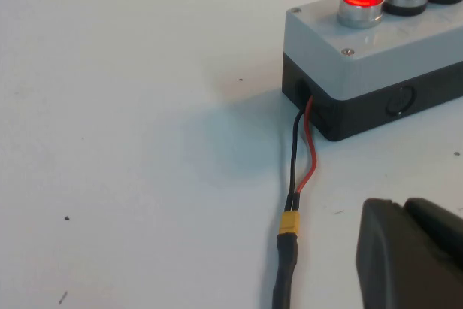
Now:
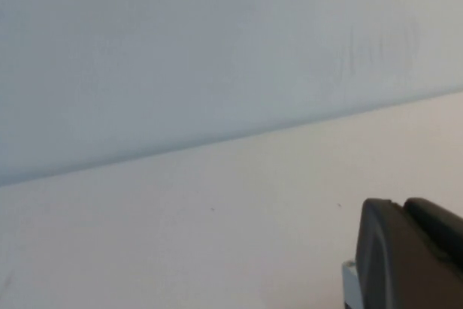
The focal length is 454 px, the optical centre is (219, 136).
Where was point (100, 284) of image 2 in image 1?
[24, 46]
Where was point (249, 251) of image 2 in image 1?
[192, 20]
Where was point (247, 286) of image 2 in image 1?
[188, 51]
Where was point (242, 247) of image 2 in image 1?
[185, 17]
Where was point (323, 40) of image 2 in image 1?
out of view
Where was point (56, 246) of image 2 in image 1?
out of view
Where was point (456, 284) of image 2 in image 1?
on the gripper
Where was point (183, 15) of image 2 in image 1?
out of view
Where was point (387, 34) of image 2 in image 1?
out of view
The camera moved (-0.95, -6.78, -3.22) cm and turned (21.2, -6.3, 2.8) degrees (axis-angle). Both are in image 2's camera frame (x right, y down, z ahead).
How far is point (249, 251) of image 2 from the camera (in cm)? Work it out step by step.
Match in image 1: (192, 20)
Lens distortion: small
Corrected for the turn = (192, 20) rotated by (-21.2, 6.3, -2.8) degrees = (241, 191)
Disparity in y = 191 - 251 = -60 px
Pixels from centre = 191 - 136 = 55 px
Depth = (focal length · move down - pixels from centre · move ahead) / disparity = (454 · (-6.78) - 55 · (-3.22)) / (-60) = (-3078.12 - (-177.1)) / (-60) = -2901.02 / (-60) = 48.4 cm
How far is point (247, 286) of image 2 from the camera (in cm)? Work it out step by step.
Match in image 1: (188, 51)
Lens distortion: small
Corrected for the turn = (188, 51) rotated by (-21.2, 6.3, -2.8) degrees = (239, 221)
Disparity in y = 221 - 286 = -65 px
Pixels from centre = 221 - 136 = 85 px
Depth = (focal length · move down - pixels from centre · move ahead) / disparity = (454 · (-6.78) - 85 · (-3.22)) / (-65) = (-3078.12 - (-273.7)) / (-65) = -2804.42 / (-65) = 43.1 cm
